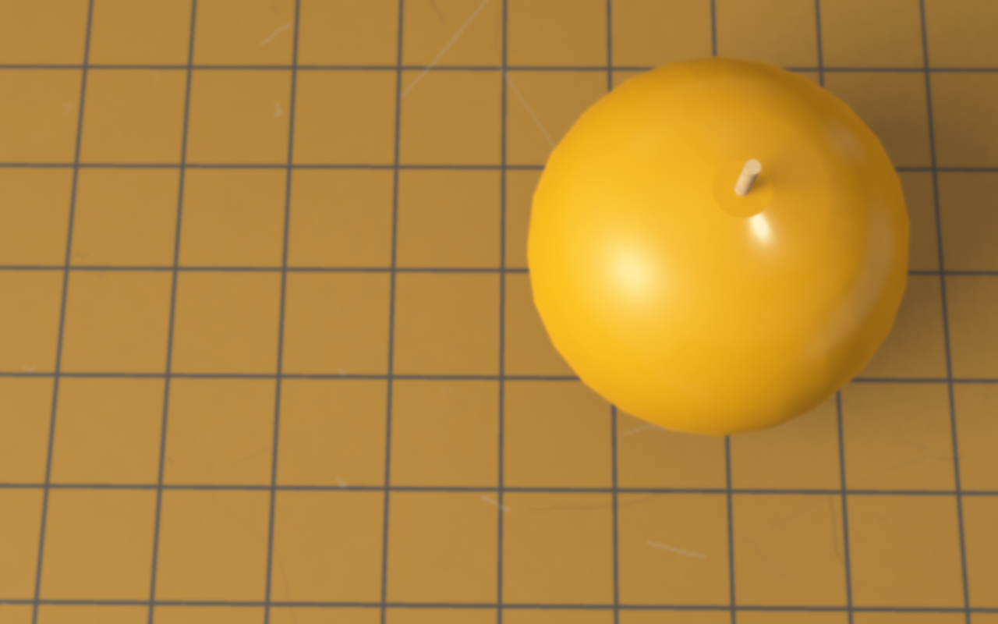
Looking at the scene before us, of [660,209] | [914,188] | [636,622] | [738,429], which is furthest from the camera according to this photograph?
[914,188]

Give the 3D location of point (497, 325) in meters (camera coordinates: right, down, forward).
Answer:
(0.000, 0.003, 0.285)

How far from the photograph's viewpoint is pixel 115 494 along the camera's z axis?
277 millimetres

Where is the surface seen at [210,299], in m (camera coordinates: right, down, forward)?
(-0.060, -0.003, 0.287)

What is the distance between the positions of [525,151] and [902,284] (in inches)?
3.54

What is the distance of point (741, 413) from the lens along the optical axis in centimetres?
23.7

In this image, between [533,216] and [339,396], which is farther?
[339,396]

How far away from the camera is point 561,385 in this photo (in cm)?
28.1

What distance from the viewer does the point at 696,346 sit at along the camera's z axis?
0.226 metres

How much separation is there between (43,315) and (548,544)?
11.5 cm

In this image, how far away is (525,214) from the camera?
29.1 cm

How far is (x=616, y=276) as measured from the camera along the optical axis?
0.228 metres

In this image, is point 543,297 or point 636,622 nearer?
point 543,297

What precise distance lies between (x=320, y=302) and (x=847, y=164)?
11.4 centimetres

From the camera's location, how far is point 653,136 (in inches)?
9.05

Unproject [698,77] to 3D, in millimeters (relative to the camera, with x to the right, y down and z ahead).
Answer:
(35, -41, 237)

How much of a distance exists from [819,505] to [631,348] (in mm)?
69

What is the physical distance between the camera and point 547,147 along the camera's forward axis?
294mm

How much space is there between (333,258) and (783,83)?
103 mm

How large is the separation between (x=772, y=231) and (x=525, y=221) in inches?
3.08

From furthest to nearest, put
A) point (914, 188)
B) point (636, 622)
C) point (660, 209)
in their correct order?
point (914, 188), point (636, 622), point (660, 209)

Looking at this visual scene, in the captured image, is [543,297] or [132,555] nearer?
[543,297]

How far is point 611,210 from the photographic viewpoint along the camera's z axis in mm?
229
